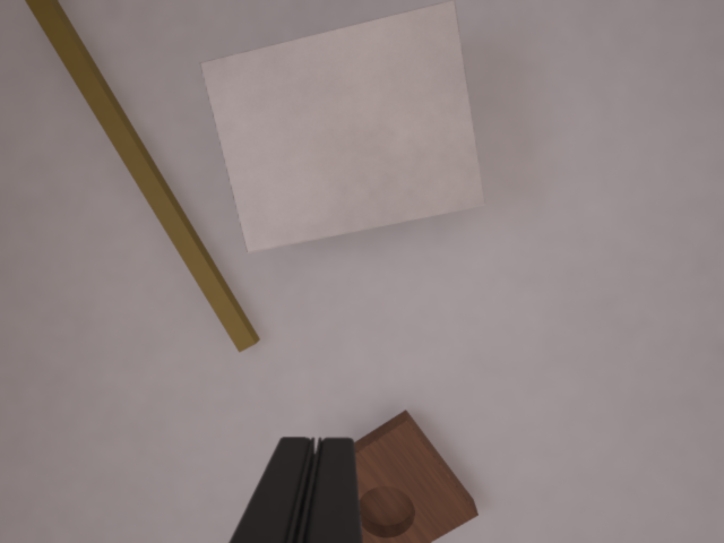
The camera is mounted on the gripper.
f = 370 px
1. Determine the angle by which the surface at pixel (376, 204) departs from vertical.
90°
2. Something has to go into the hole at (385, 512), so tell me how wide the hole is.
3.7 centimetres
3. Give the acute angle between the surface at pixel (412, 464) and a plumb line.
90°
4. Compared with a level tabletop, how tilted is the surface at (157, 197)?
0°
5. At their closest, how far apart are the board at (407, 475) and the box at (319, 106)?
12.0 centimetres
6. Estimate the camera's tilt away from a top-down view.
10°
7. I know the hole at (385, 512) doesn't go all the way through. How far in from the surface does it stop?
1.0 centimetres
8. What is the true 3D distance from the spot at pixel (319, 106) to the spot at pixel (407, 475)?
21.8 centimetres
